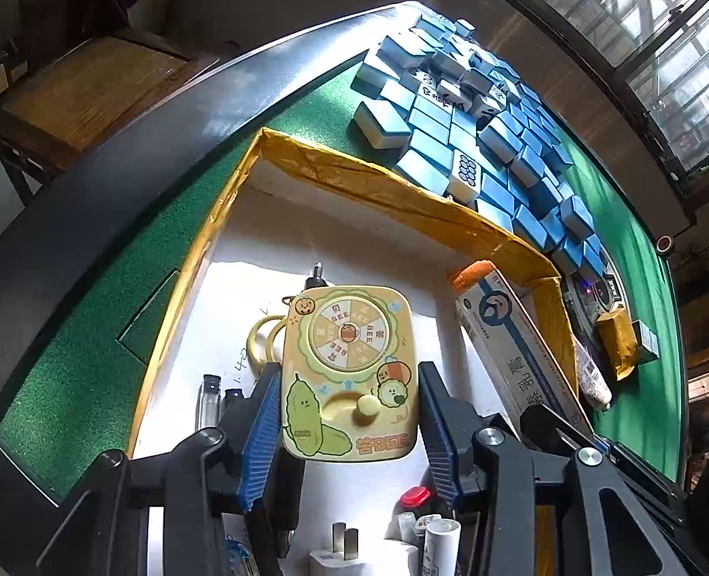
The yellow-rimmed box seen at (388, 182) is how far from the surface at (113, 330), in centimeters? 16.2 centimeters.
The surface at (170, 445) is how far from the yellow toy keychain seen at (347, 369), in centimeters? 8.5 centimeters.
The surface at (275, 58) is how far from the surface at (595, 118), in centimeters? 136.2 centimeters.
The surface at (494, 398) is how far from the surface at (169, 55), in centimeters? 85.2 centimeters.
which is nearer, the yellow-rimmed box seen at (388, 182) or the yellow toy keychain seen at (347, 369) The yellow toy keychain.
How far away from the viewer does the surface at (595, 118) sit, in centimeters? 100.7 centimeters.
